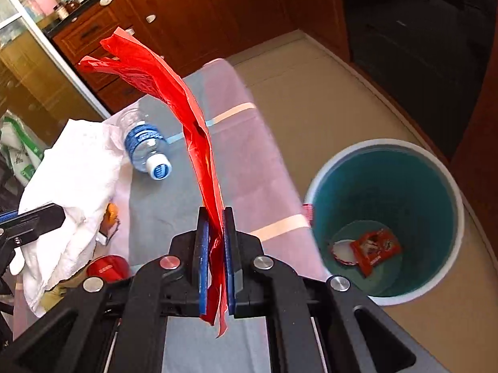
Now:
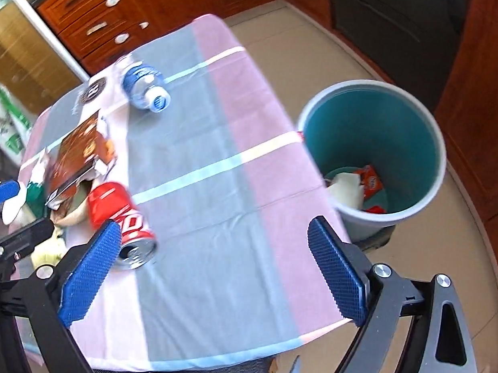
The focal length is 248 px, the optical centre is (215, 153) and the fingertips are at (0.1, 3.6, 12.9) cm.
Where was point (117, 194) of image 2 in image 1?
[116, 270]
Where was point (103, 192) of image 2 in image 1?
[102, 265]
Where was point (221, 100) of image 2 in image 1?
[226, 170]
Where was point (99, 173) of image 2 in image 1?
[100, 243]
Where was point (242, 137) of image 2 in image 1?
[245, 217]
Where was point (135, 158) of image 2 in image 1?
[136, 228]
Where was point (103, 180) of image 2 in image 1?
[105, 247]
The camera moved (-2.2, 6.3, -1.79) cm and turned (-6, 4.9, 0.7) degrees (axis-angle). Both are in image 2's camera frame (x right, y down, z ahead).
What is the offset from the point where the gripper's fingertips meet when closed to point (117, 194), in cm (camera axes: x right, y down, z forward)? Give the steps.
Same point in image 1: (116, 270)
Lens distortion: too large to triangulate
Depth by eye: about 25.9 cm
Right of the camera: about -10.9 cm
Down from the camera: about 4.6 cm
Offset = (right, down, depth) - fingertips = (-10.9, 4.6, 25.9) - (0.1, 3.6, 12.9) = (-11.0, 1.0, 13.0) cm
Between the fingers? no
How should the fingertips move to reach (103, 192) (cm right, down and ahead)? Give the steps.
Same point in image 1: (102, 265)
Lens distortion: too large to triangulate
Depth by eye: about 25.9 cm
Right of the camera: about -12.7 cm
Down from the camera: about 4.4 cm
Offset = (right, down, depth) - fingertips = (-12.7, 4.4, 25.9) - (0.1, 3.6, 12.9) = (-12.8, 0.8, 13.0) cm
Between the fingers? no
